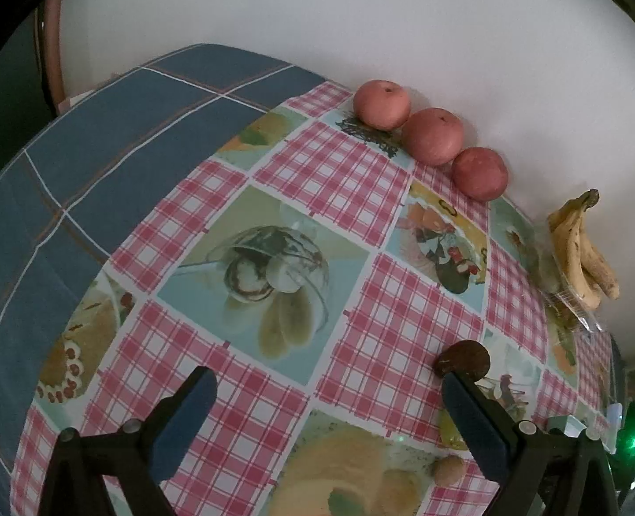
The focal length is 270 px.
dark brown fruit position in the image	column 464, row 358
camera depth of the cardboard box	Cardboard box not visible.
